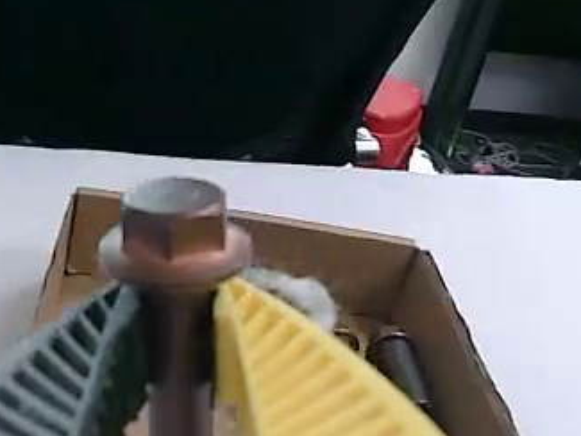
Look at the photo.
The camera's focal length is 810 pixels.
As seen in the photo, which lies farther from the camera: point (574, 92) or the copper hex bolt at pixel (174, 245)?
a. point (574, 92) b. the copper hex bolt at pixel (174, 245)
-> a
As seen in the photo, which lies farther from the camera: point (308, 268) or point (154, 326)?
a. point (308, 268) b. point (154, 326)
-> a
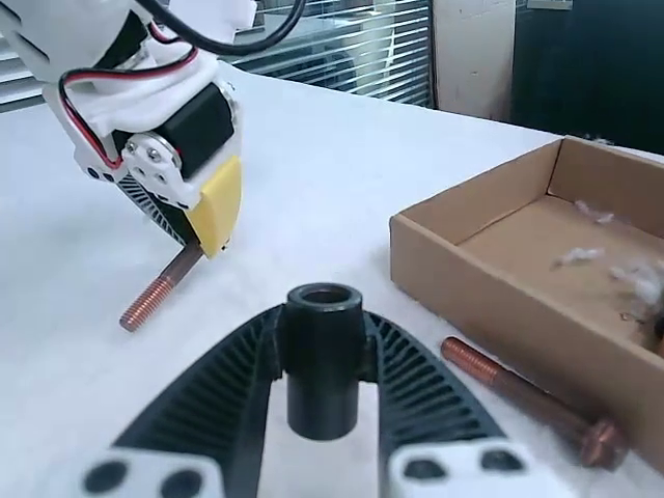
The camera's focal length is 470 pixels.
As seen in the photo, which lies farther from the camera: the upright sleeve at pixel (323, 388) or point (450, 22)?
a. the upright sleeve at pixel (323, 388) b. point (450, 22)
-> b
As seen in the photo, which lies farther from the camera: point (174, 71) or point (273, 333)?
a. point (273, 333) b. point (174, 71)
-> b
